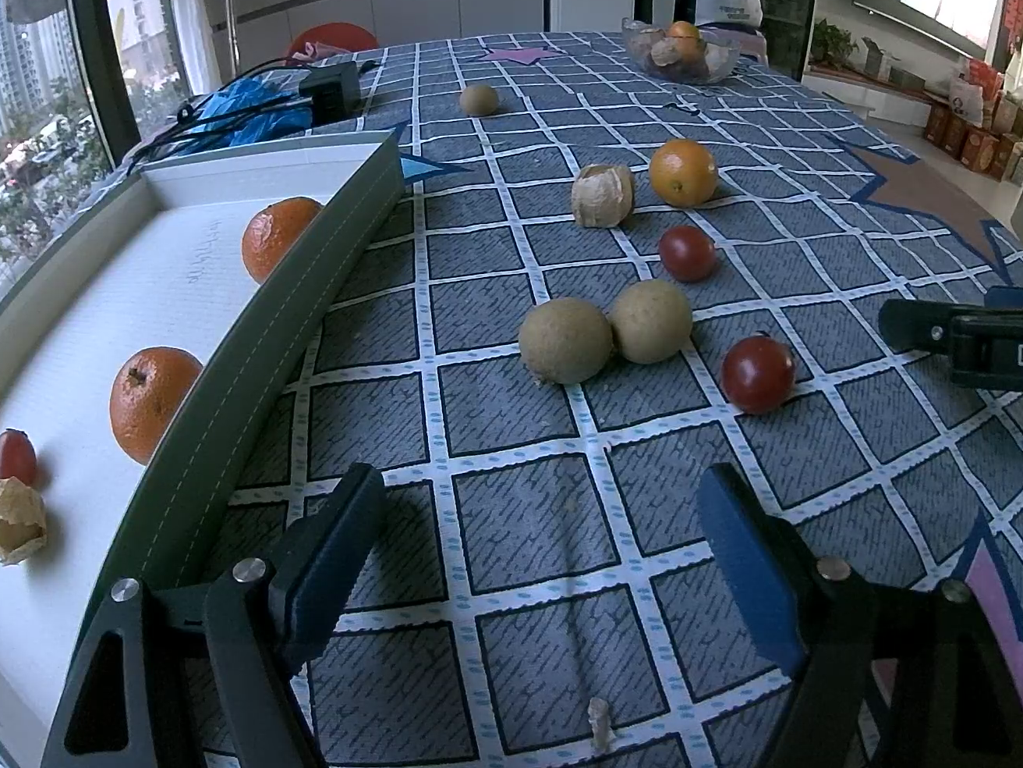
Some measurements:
Input: How far is the small husk scrap at x=601, y=195 away from the orange at x=272, y=230?
A) 7.9 cm B) 13.3 cm
Output: B
Input: is the small husk scrap at x=601, y=195 thinner than 6 cm across
A) Yes B) No
Output: A
Input: Distance of the orange at x=272, y=230 from the lens?
A) 15.8 cm B) 33.0 cm
Output: A
Input: Please tell me whether the cherry tomato at x=757, y=371 or the small husk scrap at x=601, y=195 is farther from the camera.
A) the cherry tomato B) the small husk scrap
Output: B
